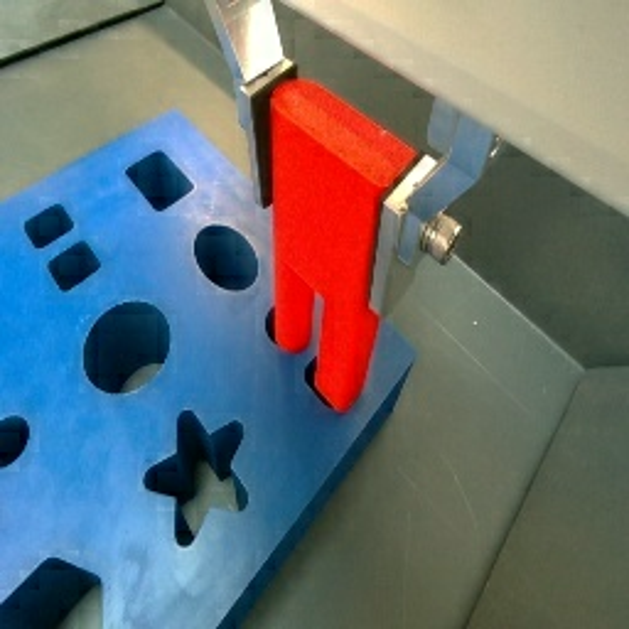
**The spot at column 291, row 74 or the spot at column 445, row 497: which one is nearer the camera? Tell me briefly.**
That would be the spot at column 291, row 74.

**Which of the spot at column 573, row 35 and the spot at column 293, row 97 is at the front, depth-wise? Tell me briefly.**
the spot at column 573, row 35

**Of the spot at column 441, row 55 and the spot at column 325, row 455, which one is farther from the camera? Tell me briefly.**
The spot at column 325, row 455 is deeper.

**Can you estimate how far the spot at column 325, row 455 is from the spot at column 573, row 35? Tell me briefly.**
They're about 14.9 cm apart.

